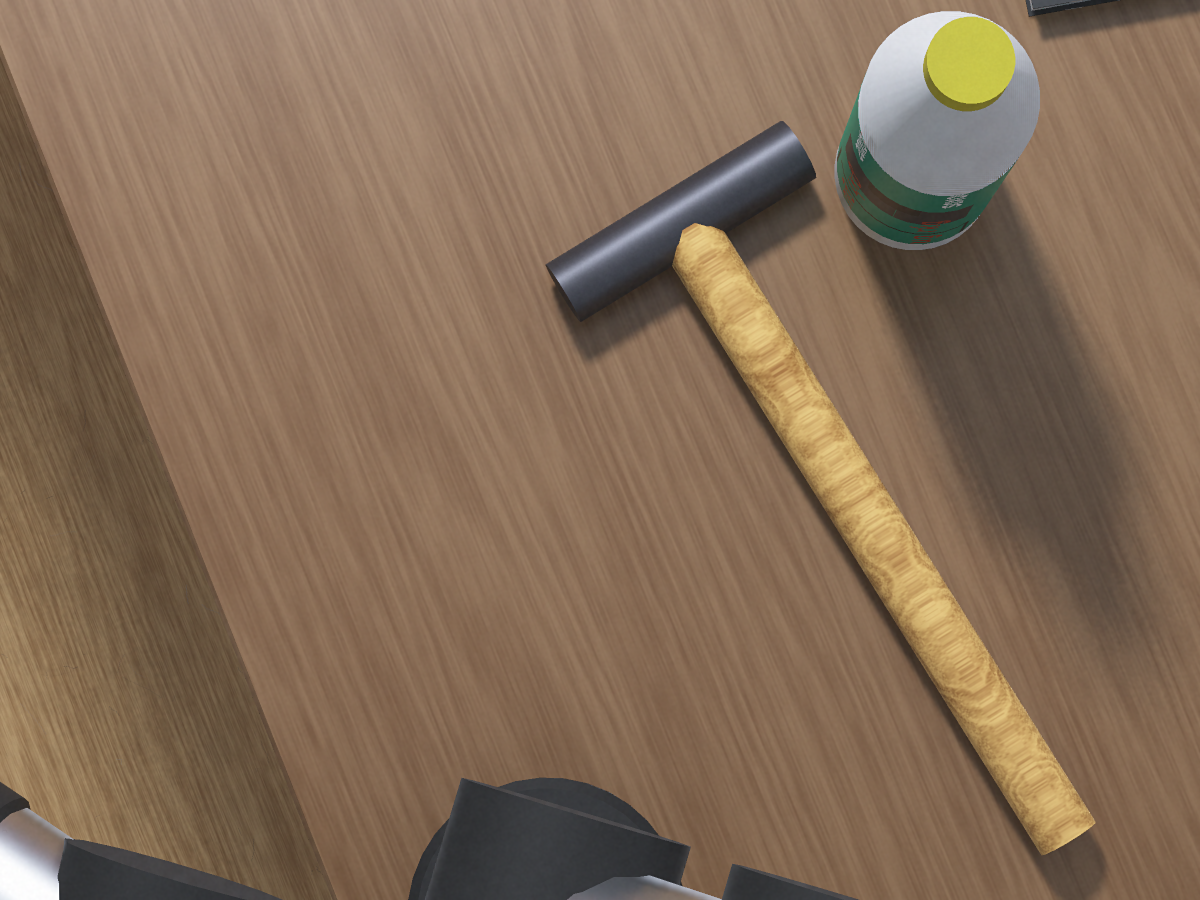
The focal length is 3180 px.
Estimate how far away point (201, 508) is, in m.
1.27
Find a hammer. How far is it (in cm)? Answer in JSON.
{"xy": [823, 448], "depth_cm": 124.2}
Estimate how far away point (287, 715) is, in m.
1.26
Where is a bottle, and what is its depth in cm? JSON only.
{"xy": [935, 129], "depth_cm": 110.8}
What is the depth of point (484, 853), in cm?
105.4
